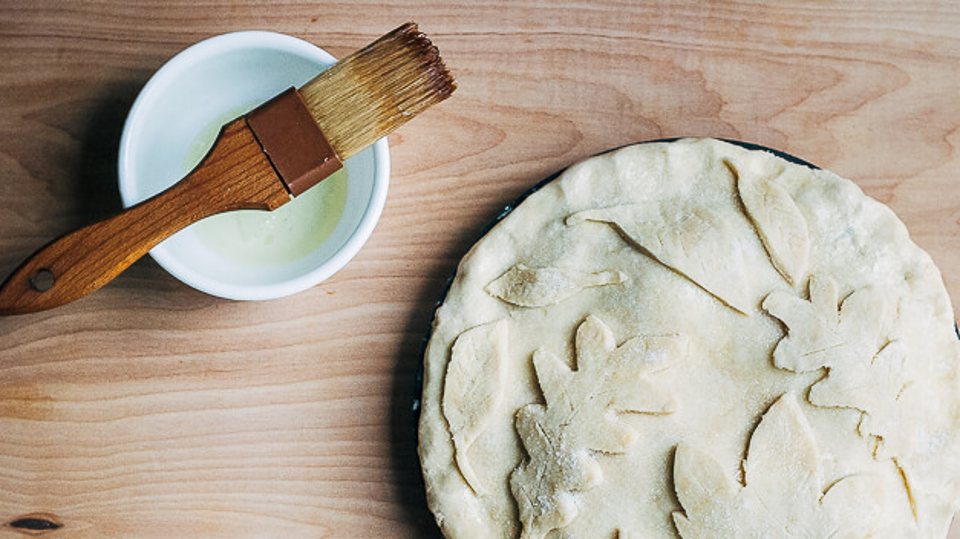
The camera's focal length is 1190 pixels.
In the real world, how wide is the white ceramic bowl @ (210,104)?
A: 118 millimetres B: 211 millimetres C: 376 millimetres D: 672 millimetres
A
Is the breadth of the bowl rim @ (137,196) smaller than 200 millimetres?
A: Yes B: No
A
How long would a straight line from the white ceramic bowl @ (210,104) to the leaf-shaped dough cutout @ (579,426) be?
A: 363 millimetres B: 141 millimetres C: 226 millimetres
C
